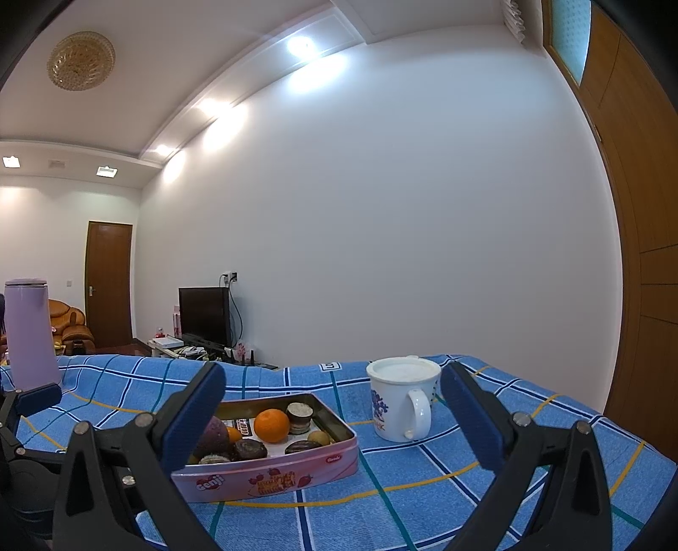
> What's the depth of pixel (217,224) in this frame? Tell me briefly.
The depth of pixel (217,224) is 206.7 centimetres.
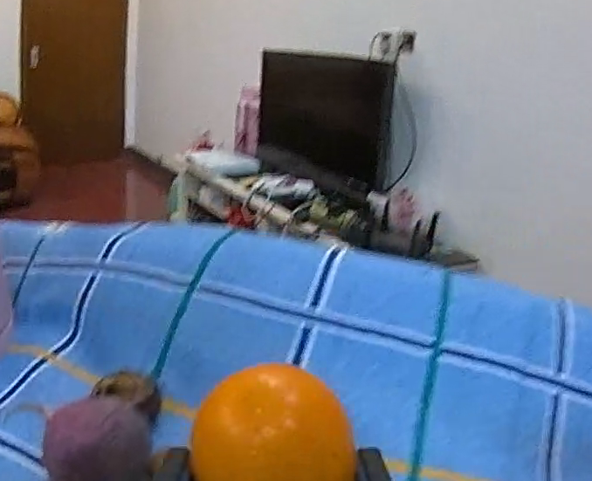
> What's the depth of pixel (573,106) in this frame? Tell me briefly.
The depth of pixel (573,106) is 124.5 centimetres.
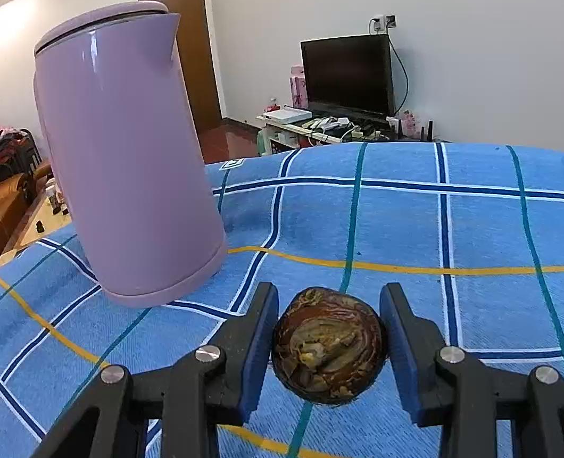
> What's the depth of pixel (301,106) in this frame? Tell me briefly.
The depth of pixel (301,106) is 235.4 centimetres.
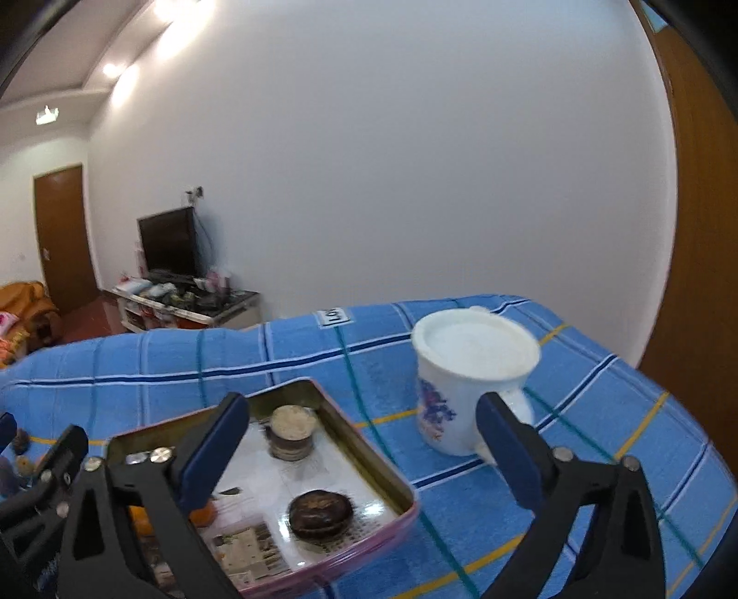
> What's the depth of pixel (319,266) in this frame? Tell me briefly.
The depth of pixel (319,266) is 129.5 centimetres.
